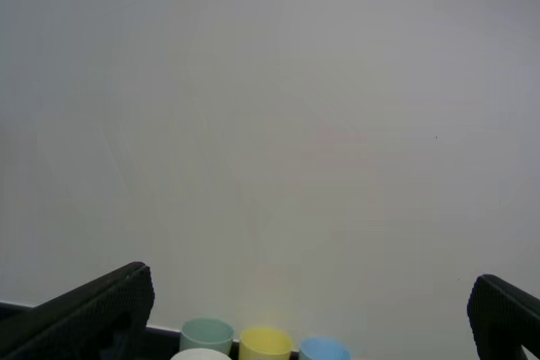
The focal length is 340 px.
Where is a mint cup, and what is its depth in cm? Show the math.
Pixel: (208, 333)
Endpoints: (180, 332), (233, 337)
Size in pixels = √((233 - 180)² + (337 - 332)²) = 53 px
Real size ≈ 7.8 cm
Distance from the camera = focal length · real size / size in pixels = 340 · 7.8 / 53 = 50.0 cm
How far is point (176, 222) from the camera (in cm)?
54.1
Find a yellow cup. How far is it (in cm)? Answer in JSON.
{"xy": [265, 347], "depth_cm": 51.7}
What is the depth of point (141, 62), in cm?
51.3
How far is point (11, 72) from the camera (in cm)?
51.0
